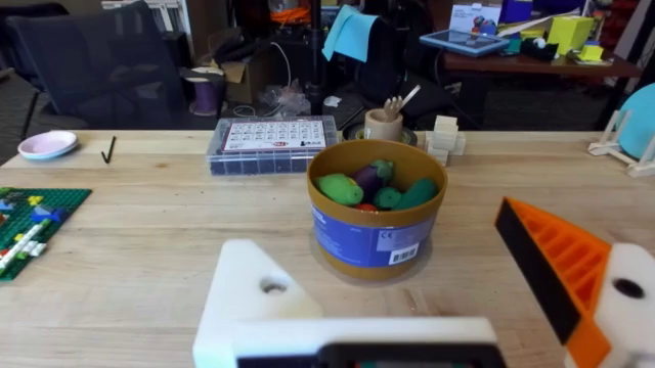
Out of the spot at 70,333 and the spot at 17,231, the one further from the camera is the spot at 17,231.
The vector from the spot at 391,29 to the spot at 364,154 has a length of 141.5 centimeters.
As for the spot at 364,154 and the spot at 391,29, the farther away is the spot at 391,29.
Of the spot at 437,259 and the spot at 580,86, the one in front from the camera's view is the spot at 437,259.
